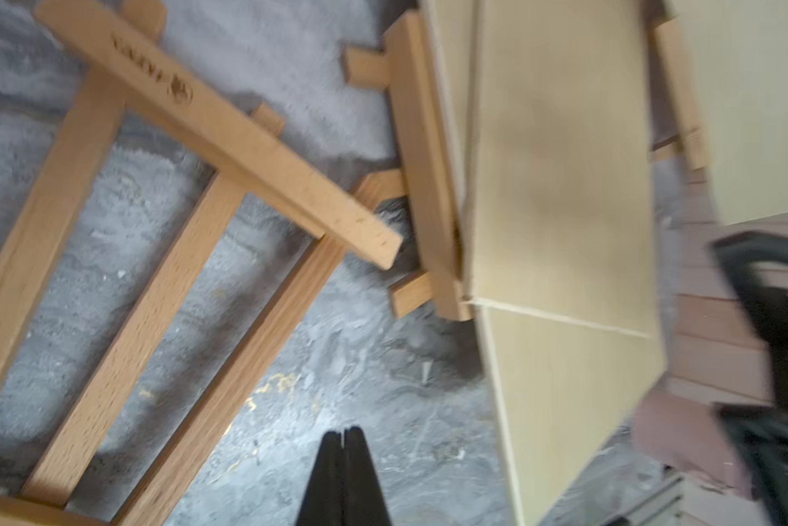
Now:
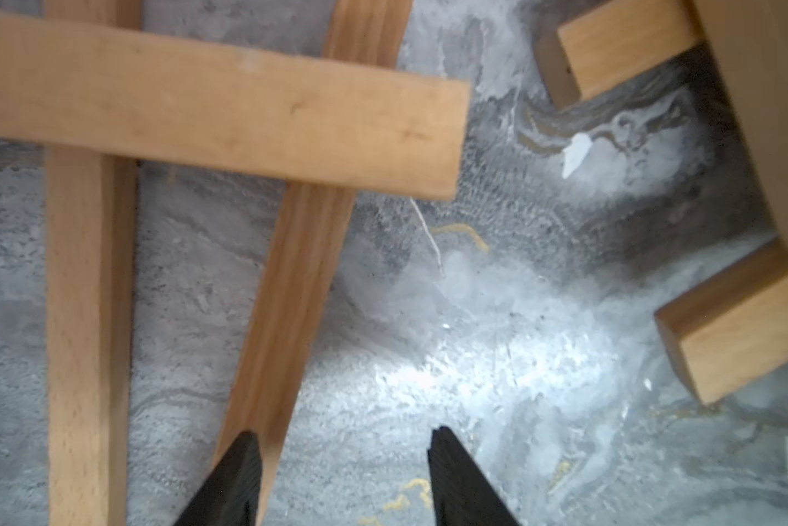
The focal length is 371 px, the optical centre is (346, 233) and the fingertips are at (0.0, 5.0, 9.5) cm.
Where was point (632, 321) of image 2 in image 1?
[379, 299]
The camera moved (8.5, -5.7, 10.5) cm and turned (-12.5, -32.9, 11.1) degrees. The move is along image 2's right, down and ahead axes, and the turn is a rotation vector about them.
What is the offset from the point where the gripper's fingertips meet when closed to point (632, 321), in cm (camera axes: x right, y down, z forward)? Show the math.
Match in image 1: (379, 299)
Lens distortion: small
Without the rotation = (379, 299) rotated by (12.5, 32.9, -11.1) degrees = (640, 188)
Disparity in y = 188 − 321 = -133 px
Pixels from centre = 188 − 233 = -45 px
Depth = (focal length × move down − pixels from centre × move ahead) / disparity = (371 × (-5.7) − (-45) × 10.5) / (-133) = (-2114.7 − (-472.5)) / (-133) = -1642.2 / (-133) = 12.3 cm
Right of the camera ≈ 9.5 cm
Down from the camera ≈ 2.7 cm
Offset = (right, down, depth) − fingertips = (9.5, 2.7, 12.3) − (0.0, 5.0, 9.5) = (9.5, -2.3, 2.8) cm
Is that point where the fingertips would close? no
